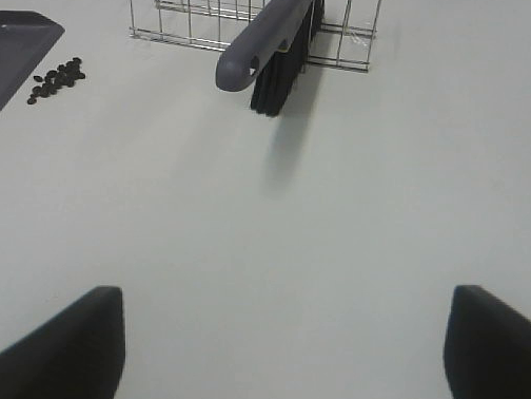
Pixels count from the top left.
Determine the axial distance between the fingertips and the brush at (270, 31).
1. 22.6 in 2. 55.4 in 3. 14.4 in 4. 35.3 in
3
